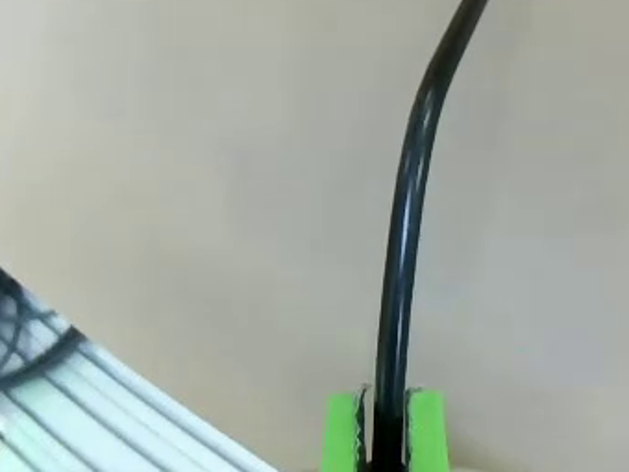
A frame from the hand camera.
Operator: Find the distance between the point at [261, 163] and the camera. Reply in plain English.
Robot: 26.2 centimetres from the camera.
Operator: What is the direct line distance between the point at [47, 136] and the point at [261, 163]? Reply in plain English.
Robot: Best guess: 10.6 centimetres.
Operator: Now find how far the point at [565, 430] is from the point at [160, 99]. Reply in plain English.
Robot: 20.8 centimetres or so.
